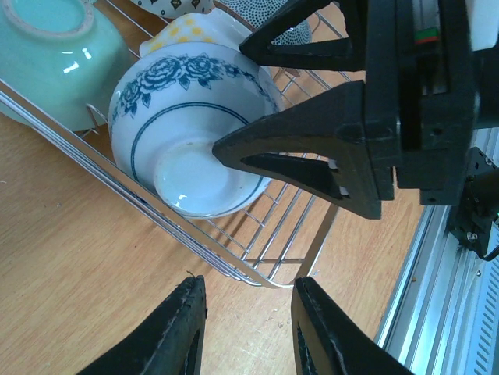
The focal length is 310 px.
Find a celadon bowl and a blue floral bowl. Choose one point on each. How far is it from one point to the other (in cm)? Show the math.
Celadon bowl: pixel (65, 56), depth ≈ 21.1 cm
Blue floral bowl: pixel (189, 94), depth ≈ 15.6 cm
Gap in the image plane ≈ 10.7 cm
Depth gap = 21.1 − 15.6 = 5.5 cm
Straight-line distance = √(gap in the image plane² + depth gap²) = √(10.7² + 5.5²) = 12.0 cm
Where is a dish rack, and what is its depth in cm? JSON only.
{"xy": [242, 242], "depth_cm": 30.5}
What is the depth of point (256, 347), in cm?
27.5
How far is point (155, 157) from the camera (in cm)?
16.2
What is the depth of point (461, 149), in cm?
8.9
